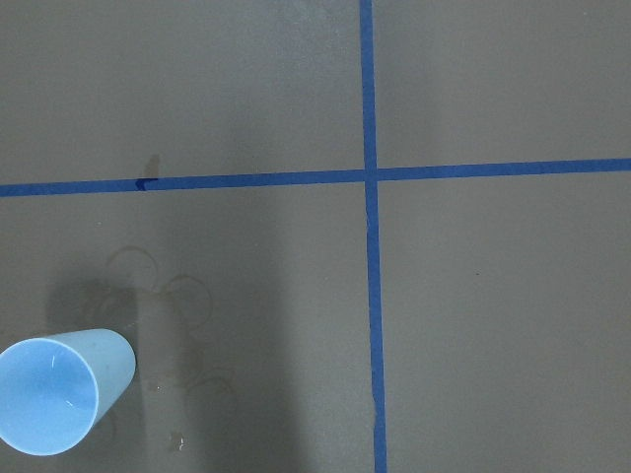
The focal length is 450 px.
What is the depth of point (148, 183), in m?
0.375
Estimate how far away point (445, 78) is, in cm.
36.7
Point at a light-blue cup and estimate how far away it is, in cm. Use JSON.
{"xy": [62, 379], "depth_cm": 36.0}
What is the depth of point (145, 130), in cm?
37.4
